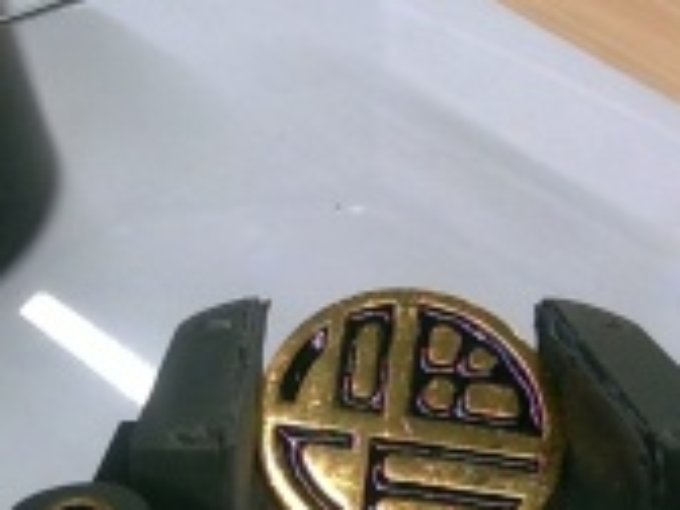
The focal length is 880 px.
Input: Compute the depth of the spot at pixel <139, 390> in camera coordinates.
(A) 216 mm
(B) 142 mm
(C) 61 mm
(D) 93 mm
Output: (A) 216 mm
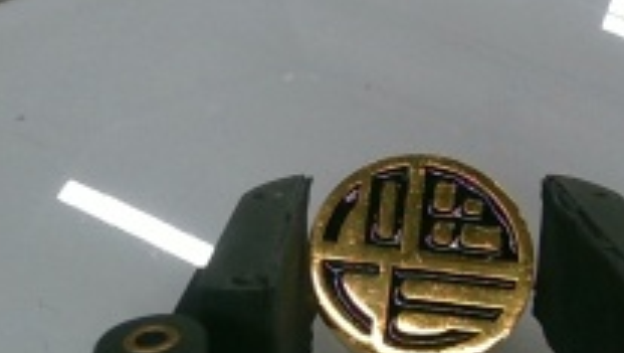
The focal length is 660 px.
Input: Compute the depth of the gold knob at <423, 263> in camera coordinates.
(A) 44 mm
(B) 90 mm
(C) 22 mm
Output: (B) 90 mm
